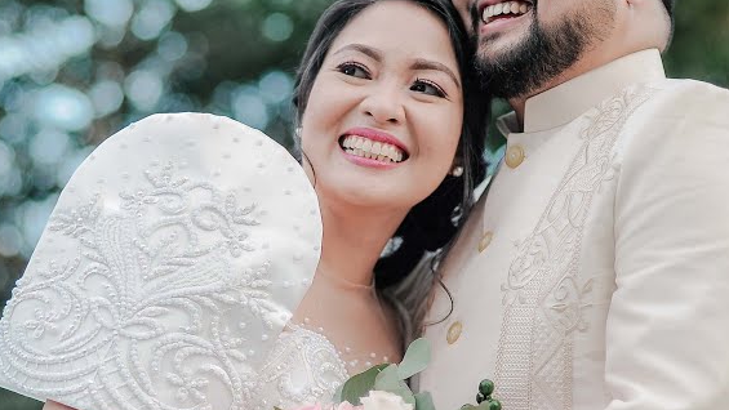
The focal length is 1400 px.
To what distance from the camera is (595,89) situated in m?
2.94

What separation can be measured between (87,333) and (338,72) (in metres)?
0.87

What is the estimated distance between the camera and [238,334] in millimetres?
2494

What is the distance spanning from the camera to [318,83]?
3.04 m

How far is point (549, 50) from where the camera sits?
294cm

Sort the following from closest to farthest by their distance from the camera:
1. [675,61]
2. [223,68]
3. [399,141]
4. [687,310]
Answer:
[687,310], [399,141], [675,61], [223,68]

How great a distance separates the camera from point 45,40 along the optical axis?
60.6 ft

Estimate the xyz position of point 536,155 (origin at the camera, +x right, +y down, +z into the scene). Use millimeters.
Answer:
(365, -105, 2980)

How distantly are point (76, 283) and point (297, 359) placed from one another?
0.46 meters

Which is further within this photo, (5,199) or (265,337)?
(5,199)

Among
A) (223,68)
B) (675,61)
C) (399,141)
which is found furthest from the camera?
(223,68)

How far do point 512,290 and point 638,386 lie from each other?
428 mm

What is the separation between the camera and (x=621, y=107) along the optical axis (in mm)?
2857

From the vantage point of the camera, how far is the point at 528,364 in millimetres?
2628

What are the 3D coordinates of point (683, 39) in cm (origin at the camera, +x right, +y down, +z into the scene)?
(254, -132, 1122)

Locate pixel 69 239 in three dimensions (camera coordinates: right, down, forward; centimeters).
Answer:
(-55, 6, 260)

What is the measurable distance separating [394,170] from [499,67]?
1.05ft

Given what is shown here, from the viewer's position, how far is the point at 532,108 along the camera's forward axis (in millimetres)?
3030

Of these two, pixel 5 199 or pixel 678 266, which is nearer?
pixel 678 266

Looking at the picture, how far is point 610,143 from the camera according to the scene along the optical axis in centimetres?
277

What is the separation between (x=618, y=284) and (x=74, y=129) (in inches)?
630

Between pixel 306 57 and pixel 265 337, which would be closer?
pixel 265 337

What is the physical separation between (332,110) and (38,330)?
0.81 metres
